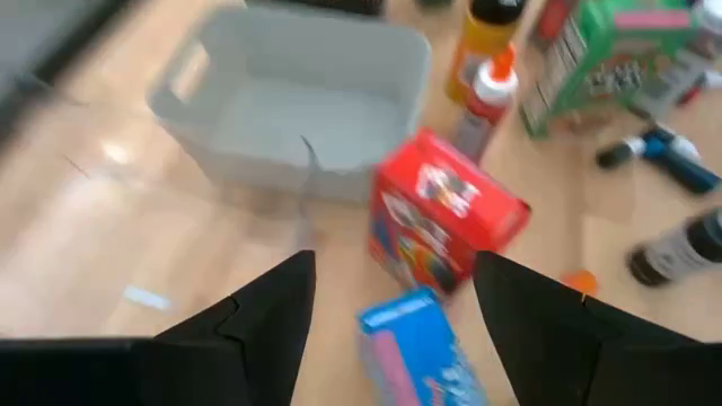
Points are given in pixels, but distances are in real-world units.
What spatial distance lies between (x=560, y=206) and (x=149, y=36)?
1.512ft

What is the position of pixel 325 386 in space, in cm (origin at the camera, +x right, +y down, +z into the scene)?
(-2.6, 12.3, 24.8)

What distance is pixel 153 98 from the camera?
266mm

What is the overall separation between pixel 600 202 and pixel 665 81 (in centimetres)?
13.4

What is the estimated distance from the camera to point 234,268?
11.16 inches

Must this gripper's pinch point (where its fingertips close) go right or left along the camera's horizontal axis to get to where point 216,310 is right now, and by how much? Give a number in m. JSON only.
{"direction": "left", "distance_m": 0.038}

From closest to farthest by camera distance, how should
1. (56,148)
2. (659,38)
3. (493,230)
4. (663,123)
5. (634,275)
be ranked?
(493,230), (659,38), (634,275), (56,148), (663,123)

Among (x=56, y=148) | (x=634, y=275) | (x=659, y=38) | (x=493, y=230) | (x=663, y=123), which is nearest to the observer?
(x=493, y=230)

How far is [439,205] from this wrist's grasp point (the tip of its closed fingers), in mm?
77

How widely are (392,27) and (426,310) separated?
0.247 meters

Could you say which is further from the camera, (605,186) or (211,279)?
(605,186)

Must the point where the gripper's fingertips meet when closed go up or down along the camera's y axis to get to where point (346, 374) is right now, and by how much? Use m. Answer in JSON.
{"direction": "down", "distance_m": 0.098}

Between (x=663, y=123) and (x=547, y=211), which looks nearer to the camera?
(x=547, y=211)

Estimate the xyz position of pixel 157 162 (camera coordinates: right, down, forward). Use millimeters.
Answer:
(-186, -39, 326)

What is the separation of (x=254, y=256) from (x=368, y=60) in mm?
202

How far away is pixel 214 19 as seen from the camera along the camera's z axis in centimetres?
31.4

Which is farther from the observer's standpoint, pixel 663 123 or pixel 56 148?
pixel 663 123

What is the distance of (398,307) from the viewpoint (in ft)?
0.490

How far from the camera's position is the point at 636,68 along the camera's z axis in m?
0.287

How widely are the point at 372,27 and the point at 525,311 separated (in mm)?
287

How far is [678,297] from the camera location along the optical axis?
0.287 m

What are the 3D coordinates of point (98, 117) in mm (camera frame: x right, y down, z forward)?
(-255, -85, 347)

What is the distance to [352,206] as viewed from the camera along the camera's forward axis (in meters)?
0.313

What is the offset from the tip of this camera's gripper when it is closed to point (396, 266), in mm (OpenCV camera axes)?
(13, 24, 153)

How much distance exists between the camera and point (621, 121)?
372 mm

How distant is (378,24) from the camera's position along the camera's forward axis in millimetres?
304

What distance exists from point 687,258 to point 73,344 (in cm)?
32.9
